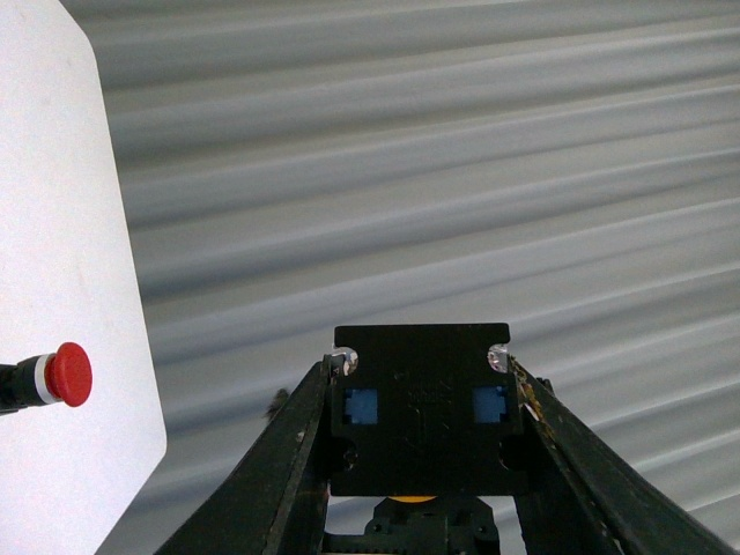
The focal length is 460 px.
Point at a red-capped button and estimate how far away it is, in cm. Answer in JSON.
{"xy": [67, 375], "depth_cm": 24.2}
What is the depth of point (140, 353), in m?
0.654
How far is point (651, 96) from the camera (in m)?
1.091
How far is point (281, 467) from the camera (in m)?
0.068
